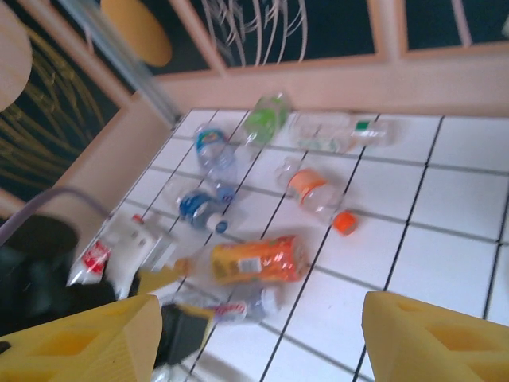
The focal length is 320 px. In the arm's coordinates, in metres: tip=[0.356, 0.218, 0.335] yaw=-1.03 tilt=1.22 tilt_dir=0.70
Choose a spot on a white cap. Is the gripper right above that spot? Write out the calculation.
White cap: at (271, 294)
Spot straight below the gripper: below the picture
Error right in the picture ≈ -0.105 m
Error up in the picture ≈ 0.138 m
Picture right, in the arm's axes = (cos(yaw), sin(yaw)) = (cos(-1.03), sin(-1.03)) = (0.515, -0.857)
Picture up, in the arm's axes = (-sin(yaw), cos(yaw)) = (0.857, 0.515)
Move = error right × picture right + error up × picture up = -0.105 × (0.515, -0.857) + 0.138 × (0.857, 0.515) = (0.064, 0.161) m
Target = tip + move = (0.356, 0.218) + (0.064, 0.161) = (0.420, 0.379) m
Length of the move = √(0.064² + 0.161²) = 0.173 m
Lined up (within 0.02 m)? 0.173 ≥ 0.02, so no
